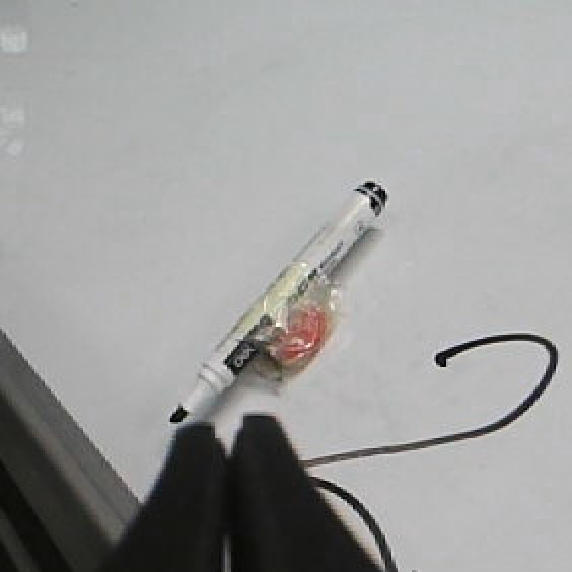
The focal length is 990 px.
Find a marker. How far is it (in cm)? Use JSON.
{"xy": [238, 349], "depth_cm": 42.8}
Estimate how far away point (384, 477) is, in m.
0.365
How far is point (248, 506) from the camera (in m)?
0.091
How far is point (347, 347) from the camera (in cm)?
41.7
